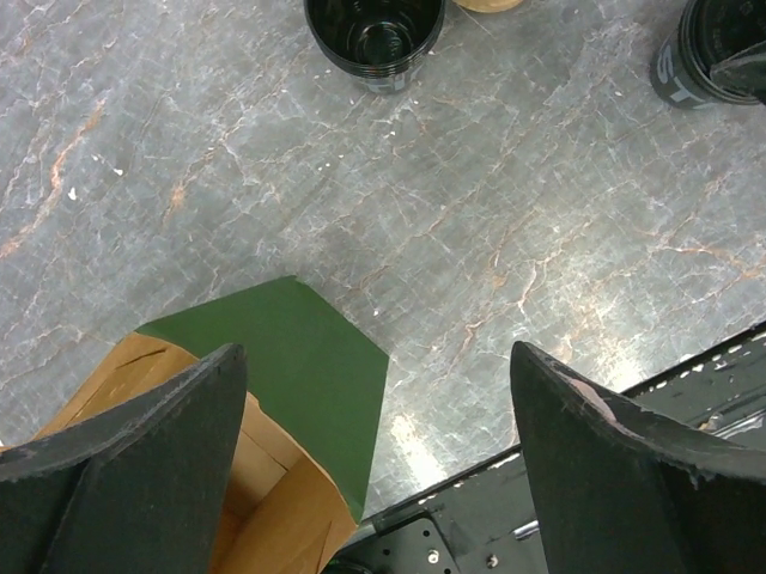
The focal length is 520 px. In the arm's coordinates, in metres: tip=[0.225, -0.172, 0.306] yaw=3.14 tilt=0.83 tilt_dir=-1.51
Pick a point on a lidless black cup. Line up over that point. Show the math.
Lidless black cup: at (376, 35)
Where the gripper would land: (404, 291)
Error right in the image ≈ -0.020 m
Error up in the image ≈ 0.205 m
Image right, in the arm's axes = (cos(yaw), sin(yaw)) = (cos(3.14), sin(3.14)) = (-1.000, 0.002)
Image up, in the arm's axes = (-sin(yaw), cos(yaw)) = (-0.002, -1.000)
Move = error right × image right + error up × image up = -0.020 × (-1.000, 0.002) + 0.205 × (-0.002, -1.000) = (0.020, -0.205) m
Target = tip + move = (0.225, -0.172) + (0.020, -0.205) = (0.245, -0.377) m
Length of the move = √(0.020² + (-0.205)²) = 0.206 m
Already lined up (within 0.02 m)? 0.206 ≥ 0.02, so no
